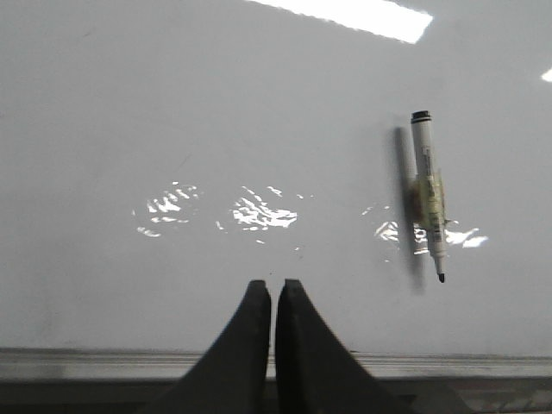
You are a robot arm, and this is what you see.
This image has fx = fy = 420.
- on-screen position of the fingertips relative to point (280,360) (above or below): above
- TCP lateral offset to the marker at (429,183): 0.122 m right
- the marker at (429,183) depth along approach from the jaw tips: 0.211 m
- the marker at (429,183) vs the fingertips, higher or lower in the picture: higher
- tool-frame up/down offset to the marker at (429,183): 0.039 m down
